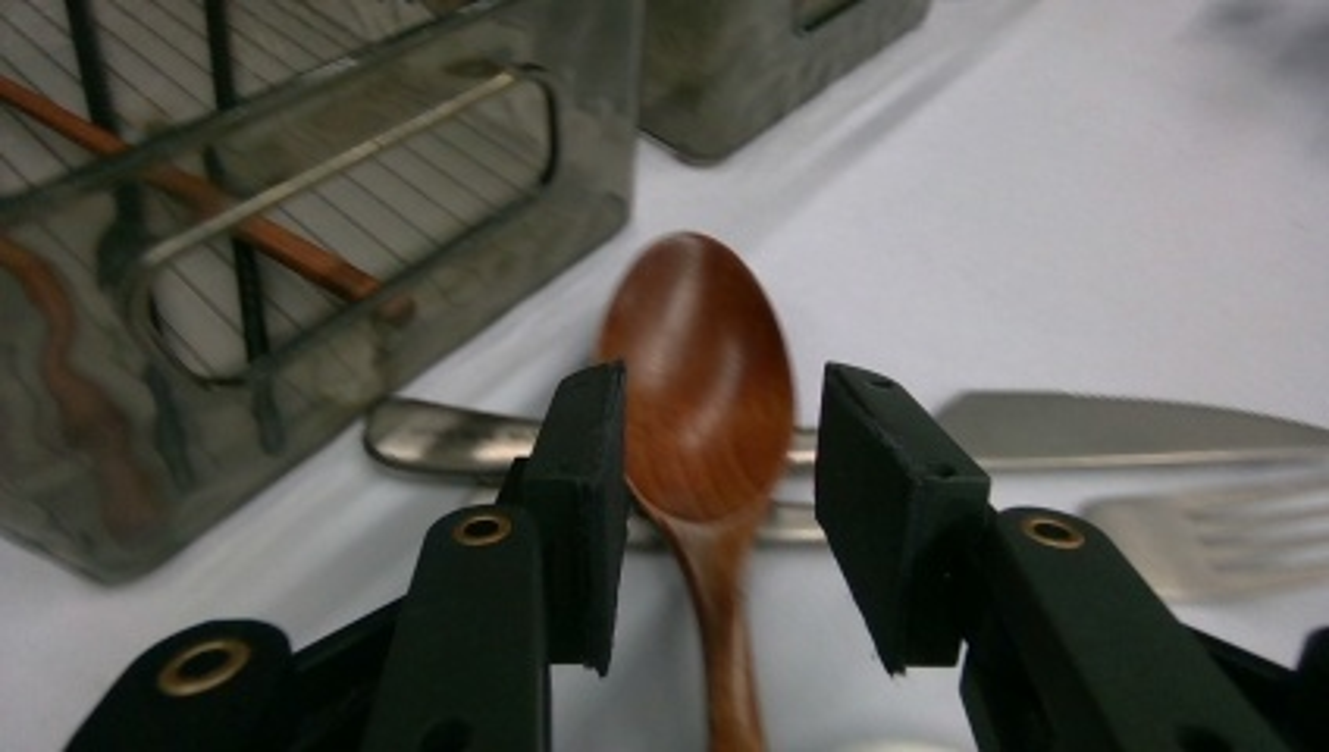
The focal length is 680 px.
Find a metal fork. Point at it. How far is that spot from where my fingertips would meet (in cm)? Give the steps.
Where the fingertips would meet: pixel (722, 421), depth ≈ 11.4 cm
Metal fork: pixel (1220, 543), depth ≈ 15.1 cm
Forward = object depth − fingertip depth = 15.1 − 11.4 = 3.7 cm
Right of the fingertips ≈ 11.5 cm
Down from the fingertips ≈ 3.0 cm
Distance = √(forward² + right² + down²) = √(3.7² + 11.5² + 3.0²) = 12.4 cm
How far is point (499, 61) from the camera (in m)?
0.12
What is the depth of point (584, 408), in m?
0.09
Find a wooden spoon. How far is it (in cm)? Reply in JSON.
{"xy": [694, 336], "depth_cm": 15.1}
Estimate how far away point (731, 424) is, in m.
0.14
